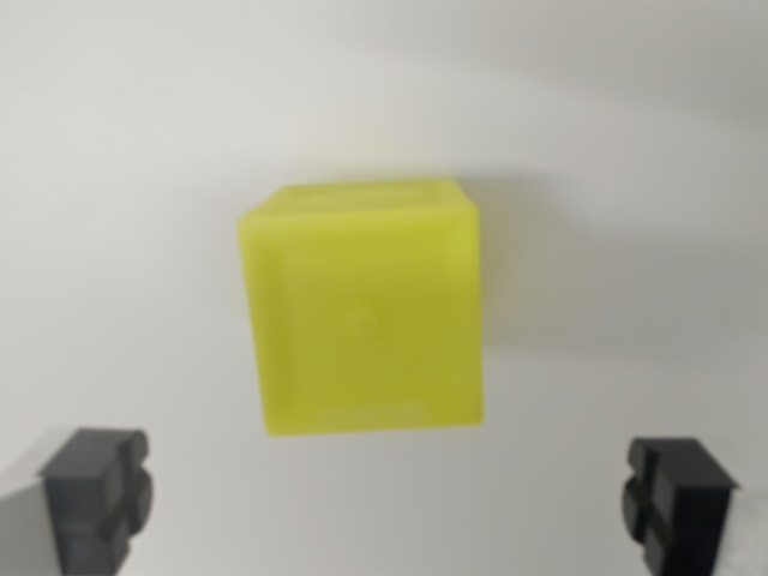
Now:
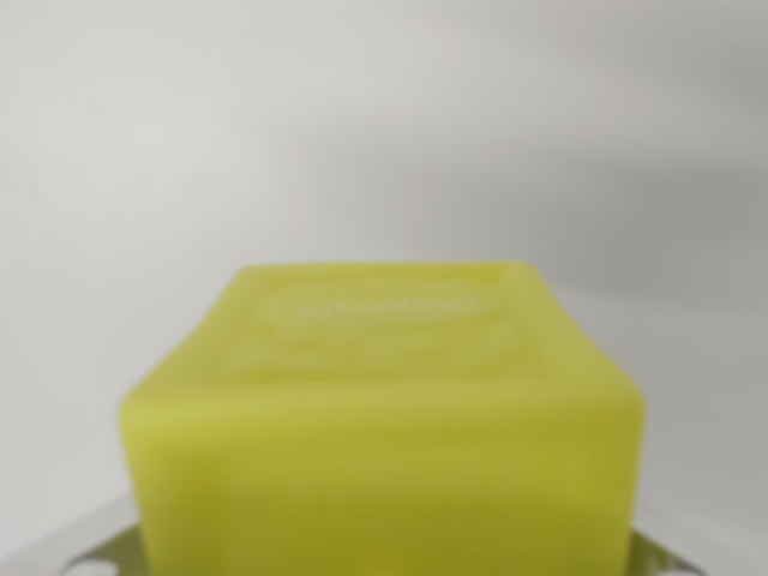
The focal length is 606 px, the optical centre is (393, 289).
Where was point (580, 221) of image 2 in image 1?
[640, 239]
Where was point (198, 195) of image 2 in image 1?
[84, 222]
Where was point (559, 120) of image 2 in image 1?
[607, 93]
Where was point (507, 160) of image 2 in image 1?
[531, 154]
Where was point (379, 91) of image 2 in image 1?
[339, 60]
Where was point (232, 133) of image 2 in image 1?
[125, 131]
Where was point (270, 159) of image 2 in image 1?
[185, 166]
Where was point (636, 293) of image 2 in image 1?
[722, 338]
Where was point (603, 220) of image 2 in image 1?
[673, 236]
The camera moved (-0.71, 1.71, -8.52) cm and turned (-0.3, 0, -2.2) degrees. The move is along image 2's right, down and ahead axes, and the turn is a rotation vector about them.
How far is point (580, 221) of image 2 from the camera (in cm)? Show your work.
Match in image 1: (640, 239)
Lens distortion: small
Corrected for the turn = (640, 239) rotated by (0.3, 0, 2.2) degrees = (642, 245)
Shift in x = 642 − 580 = 62 px
Pixels from centre = 642 − 393 = 249 px
Depth = (focal length × move right − pixels from centre × move ahead) / shift = (606 × (-0.71) − 249 × (-8.52)) / 62 = (-430.26 − (-2121.48)) / 62 = 1691.22 / 62 = 27.3 cm
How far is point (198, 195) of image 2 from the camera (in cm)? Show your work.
Match in image 1: (84, 222)
Lens distortion: small
Corrected for the turn = (84, 222) rotated by (0.3, 0, 2.2) degrees = (87, 207)
Shift in x = 87 − 198 = -111 px
Pixels from centre = 87 − 393 = -306 px
Depth = (focal length × move right − pixels from centre × move ahead) / shift = (606 × (-0.71) − (-306) × (-8.52)) / (-111) = (-430.26 − 2607.12) / (-111) = -3037.38 / (-111) = 27.4 cm
